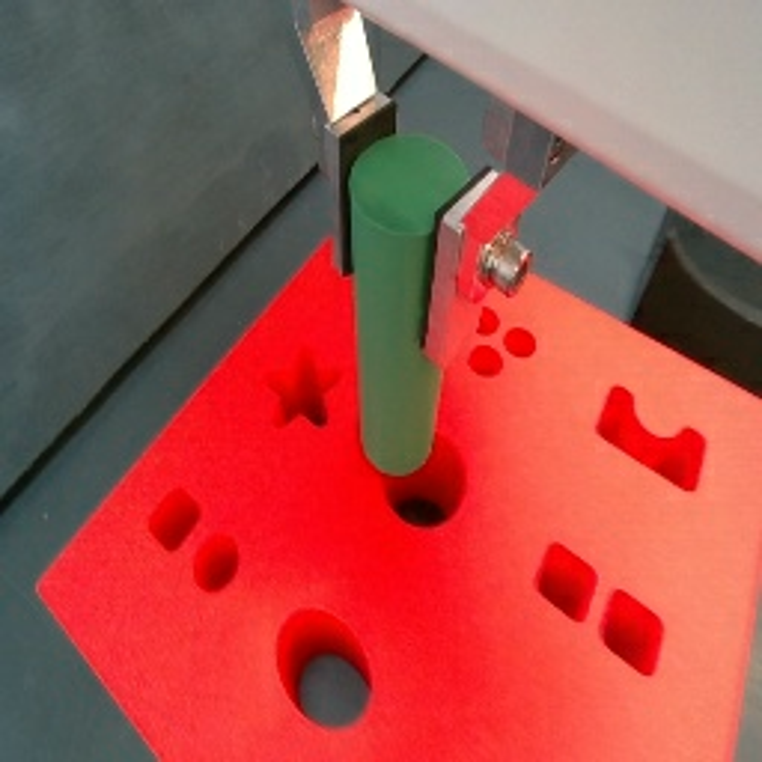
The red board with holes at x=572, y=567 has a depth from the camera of 18.4cm.
